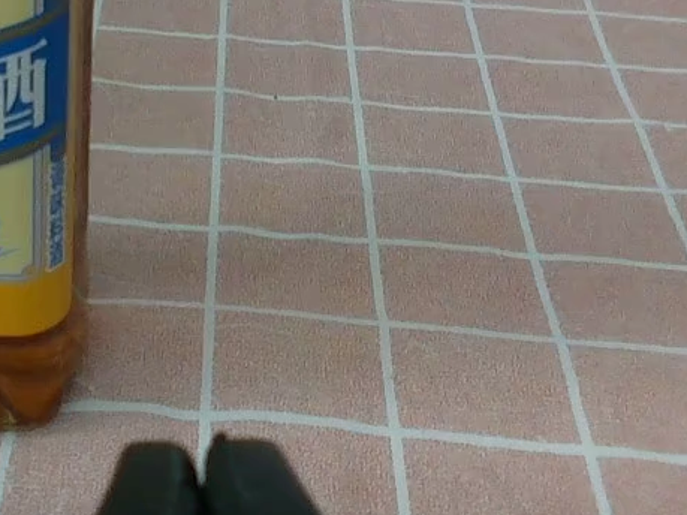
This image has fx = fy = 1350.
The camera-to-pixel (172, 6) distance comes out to 21.3 inches.
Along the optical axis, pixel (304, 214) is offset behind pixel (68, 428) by 3.5 inches.
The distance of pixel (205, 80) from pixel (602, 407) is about 7.7 inches.
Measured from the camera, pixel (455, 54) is 21.0 inches away.
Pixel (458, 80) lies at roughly 20.4 inches from the camera.
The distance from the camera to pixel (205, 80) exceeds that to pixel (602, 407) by 4.5 inches.
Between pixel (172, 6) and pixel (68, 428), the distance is 9.6 inches.
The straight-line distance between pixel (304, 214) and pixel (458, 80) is 4.5 inches.
